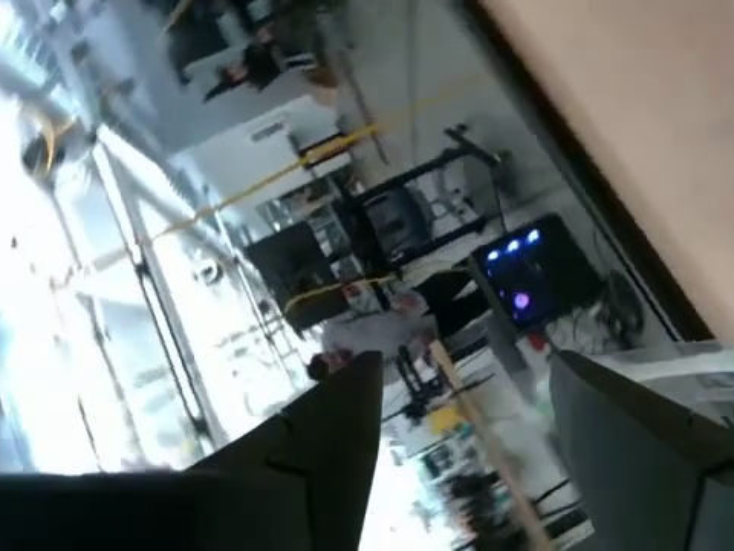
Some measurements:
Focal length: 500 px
Out of the surface at (x=404, y=340) and the surface at (x=254, y=351), which is closer in?
=> the surface at (x=404, y=340)
What is the distance between the camera and the surface at (x=485, y=143)?
=> 2.79 m
What's the camera's distance to the surface at (x=413, y=276)?
=> 2.98 m
For this image, is the surface at (x=199, y=387) less than 5 m away from the camera? Yes or no?
=> yes
